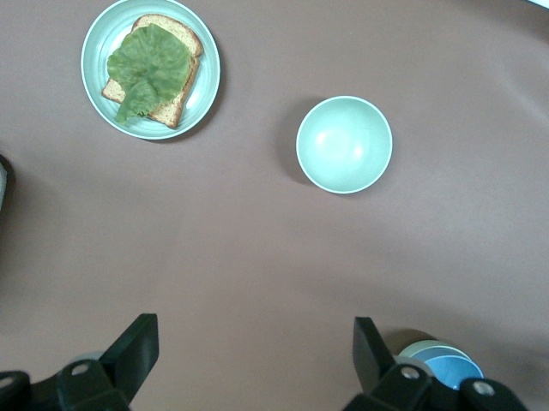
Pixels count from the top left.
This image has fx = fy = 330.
distance from camera to the green bowl at 420,348	0.521 metres
lens-to-pixel 279,120 distance	0.510 metres
pixel 153,16 camera range	0.467 metres
the green bowl at 420,348 distance from pixel 385,29	0.494 metres
